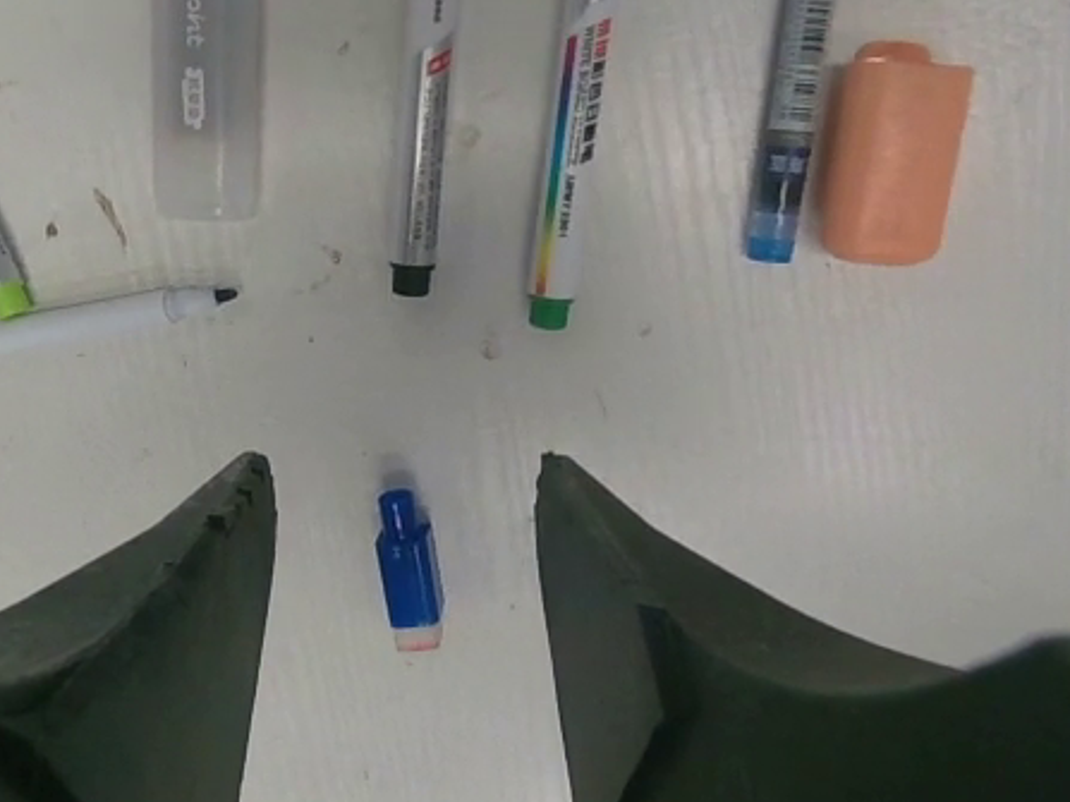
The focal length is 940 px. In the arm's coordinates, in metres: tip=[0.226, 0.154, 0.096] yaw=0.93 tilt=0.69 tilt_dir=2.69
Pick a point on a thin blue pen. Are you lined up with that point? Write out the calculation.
Thin blue pen: at (786, 144)
Spot straight below the gripper: (458, 372)
Error right in the image ~ 0.069 m
Error up in the image ~ 0.053 m
Image right, in the arm's axes = (cos(yaw), sin(yaw)) = (cos(0.93), sin(0.93)) = (0.598, 0.802)
Image up, in the arm's axes = (-sin(yaw), cos(yaw)) = (-0.802, 0.598)
Move = error right * image right + error up * image up = 0.069 * (0.598, 0.802) + 0.053 * (-0.802, 0.598) = (-0.001, 0.087) m
New position = tip + move = (0.226, 0.154) + (-0.001, 0.087) = (0.225, 0.241) m
Length of the move = sqrt((-0.001)**2 + 0.087**2) = 0.087 m
Lined up (within 0.02 m)? 0.087 >= 0.02, so no
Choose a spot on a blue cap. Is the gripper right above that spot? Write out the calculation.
Blue cap: at (408, 556)
Spot straight below the gripper: (458, 372)
Error right in the image ~ -0.012 m
Error up in the image ~ -0.045 m
Image right, in the arm's axes = (cos(yaw), sin(yaw)) = (cos(0.93), sin(0.93)) = (0.598, 0.802)
Image up, in the arm's axes = (-sin(yaw), cos(yaw)) = (-0.802, 0.598)
Move = error right * image right + error up * image up = -0.012 * (0.598, 0.802) + (-0.045) * (-0.802, 0.598) = (0.029, -0.037) m
New position = tip + move = (0.226, 0.154) + (0.029, -0.037) = (0.255, 0.117) m
Length of the move = sqrt(0.029**2 + (-0.037)**2) = 0.047 m
Lined up (within 0.02 m)? 0.047 >= 0.02, so no
